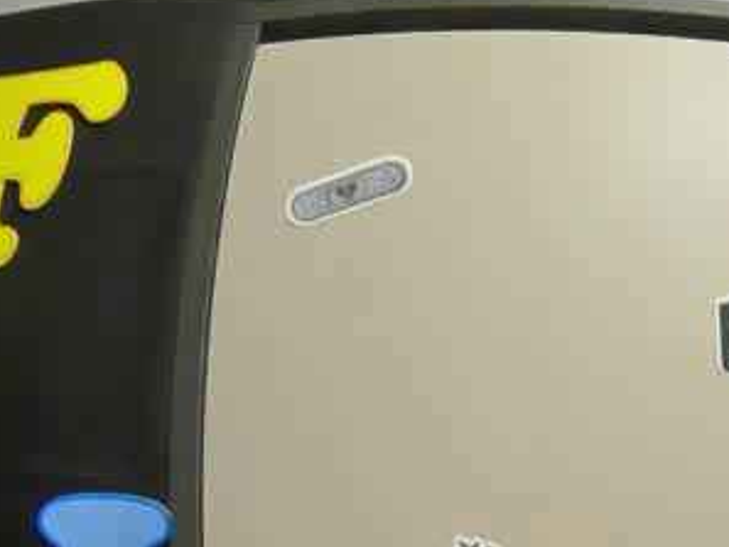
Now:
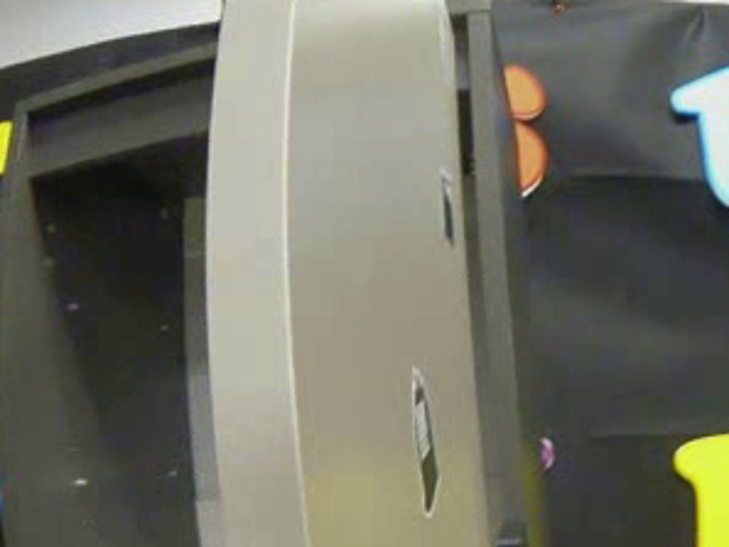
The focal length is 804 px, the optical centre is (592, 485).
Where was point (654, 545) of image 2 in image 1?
out of view
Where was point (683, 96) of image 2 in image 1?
out of view
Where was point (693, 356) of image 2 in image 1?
out of view
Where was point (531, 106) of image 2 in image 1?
out of view
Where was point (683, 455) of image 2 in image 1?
out of view
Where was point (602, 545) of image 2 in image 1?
out of view
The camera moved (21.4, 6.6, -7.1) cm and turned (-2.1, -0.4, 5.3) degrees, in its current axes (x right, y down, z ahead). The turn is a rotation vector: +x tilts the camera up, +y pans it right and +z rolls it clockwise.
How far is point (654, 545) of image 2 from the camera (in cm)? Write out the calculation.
Match in image 1: out of view, so can't triangulate
Depth ≈ 103.8 cm
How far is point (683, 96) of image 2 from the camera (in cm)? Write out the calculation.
Match in image 1: out of view, so can't triangulate
Depth ≈ 97.1 cm
